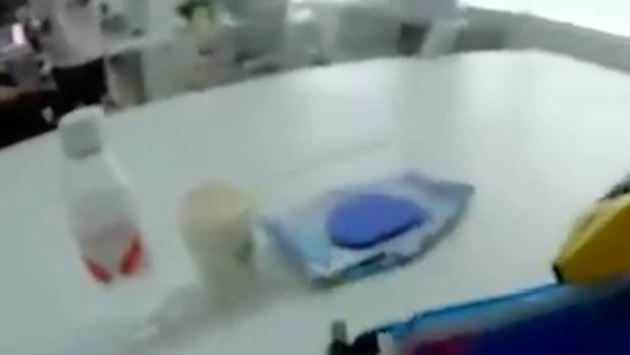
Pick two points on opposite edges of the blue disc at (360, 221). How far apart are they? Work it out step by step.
Actual size ≈ 9.9 cm
Endpoints: (326, 221), (424, 221)
Size in the image = 424 − 326 = 98 px
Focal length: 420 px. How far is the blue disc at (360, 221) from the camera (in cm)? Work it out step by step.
Depth = focal length × actual size ÷ size in the image = 420 × 9.9 ÷ 98 = 42.4 cm
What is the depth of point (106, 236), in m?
0.230
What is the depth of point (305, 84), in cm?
99.6
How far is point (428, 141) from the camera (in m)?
0.652
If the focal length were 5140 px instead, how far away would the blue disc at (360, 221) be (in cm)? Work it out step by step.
Depth = focal length × actual size ÷ size in the image = 5140 × 9.9 ÷ 98 = 519.2 cm
